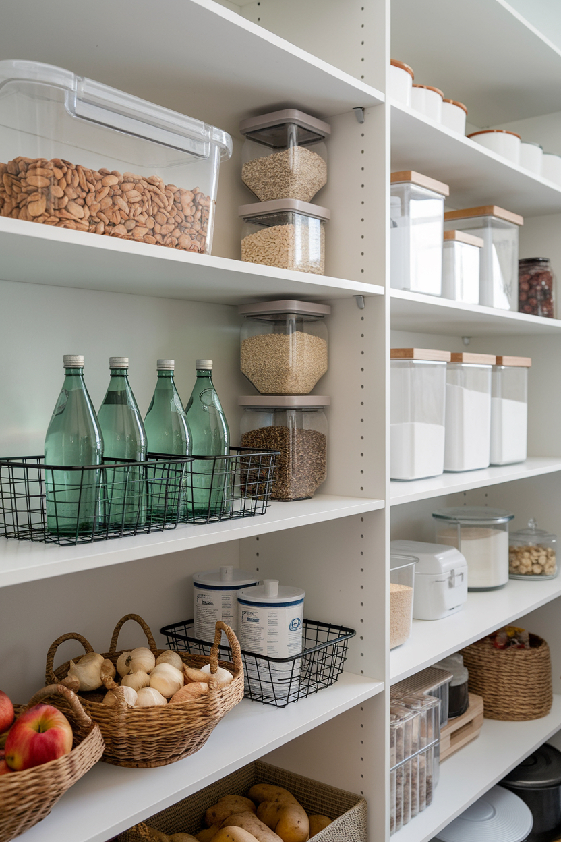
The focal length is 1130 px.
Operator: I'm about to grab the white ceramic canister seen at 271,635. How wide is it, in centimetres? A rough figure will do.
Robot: 11 cm.
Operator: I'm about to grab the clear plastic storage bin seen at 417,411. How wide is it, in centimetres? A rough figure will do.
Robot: 10 cm.
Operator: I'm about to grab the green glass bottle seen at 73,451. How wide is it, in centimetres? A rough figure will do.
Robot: 8 cm.
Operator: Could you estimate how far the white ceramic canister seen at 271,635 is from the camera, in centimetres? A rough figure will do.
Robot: 192 cm.
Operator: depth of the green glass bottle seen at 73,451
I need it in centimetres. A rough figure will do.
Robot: 165 cm.
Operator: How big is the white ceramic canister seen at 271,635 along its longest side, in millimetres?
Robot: 201 mm.
